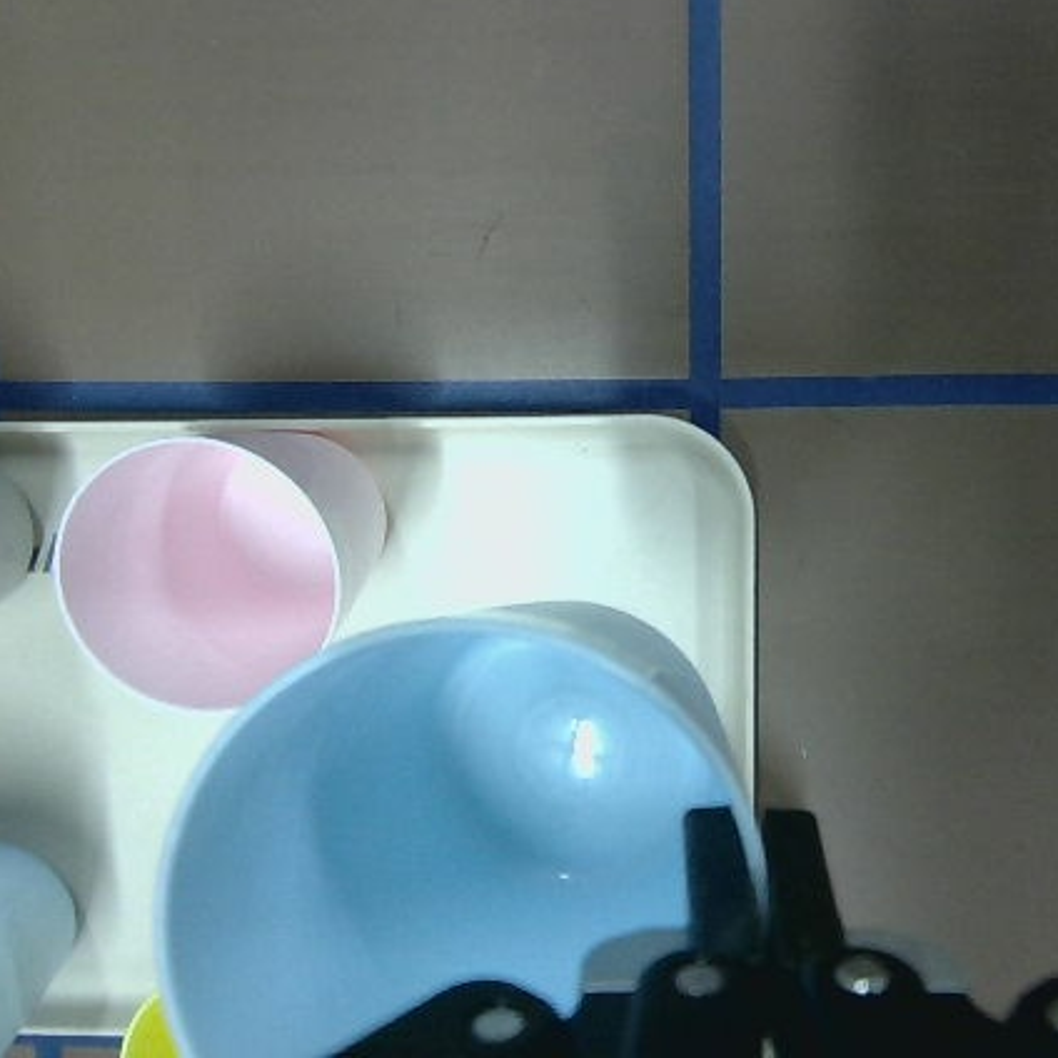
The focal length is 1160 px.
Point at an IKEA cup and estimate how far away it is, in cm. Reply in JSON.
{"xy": [452, 802], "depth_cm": 20.9}
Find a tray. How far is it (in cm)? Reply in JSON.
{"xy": [3, 739], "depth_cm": 39.8}
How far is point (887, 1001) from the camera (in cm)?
11.0
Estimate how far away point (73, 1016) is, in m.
0.414
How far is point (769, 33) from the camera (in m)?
0.358
